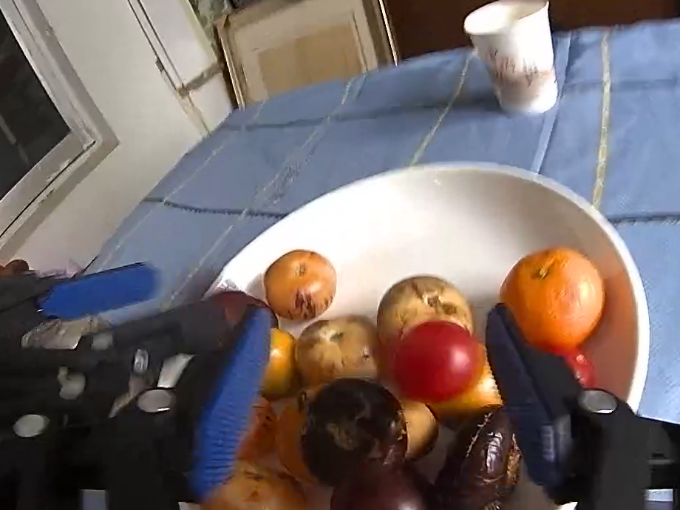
<question>which is narrower irl: the dark purple fruit near (354, 425) or the paper cup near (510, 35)?</question>
<answer>The dark purple fruit.</answer>
<question>Is the 3 inches opening of the gripper wide enough for the tan round fruit near (301, 281)?</question>
<answer>Yep.</answer>
<question>Going by the photo, to move the dark purple fruit near (354, 425) to where the paper cup is, would you go right or left?</question>
<answer>Right.</answer>
<question>in the image, relative to the paper cup, is the tan round fruit near (301, 281) left or right?</question>
<answer>Left.</answer>
<question>To reach the dark purple fruit near (354, 425), which way would the white bowl near (457, 222) need to slide across the image, right or left?</question>
<answer>Left.</answer>
<question>In camera-relative terms, what left/right, up/down and forward/back movement carries the red tomato near (436, 355) to the position of the white bowl near (457, 222)?</question>
<answer>1.2 inches right, 1.4 inches up, 5.6 inches forward.</answer>
<question>Down or up: in the picture, where is the dark purple fruit near (354, 425) compared with the tan round fruit near (301, 281)?</question>
<answer>Down.</answer>
<question>Image-space vertical direction of the white bowl near (457, 222) relative to the paper cup: up or down?</question>
<answer>Down.</answer>
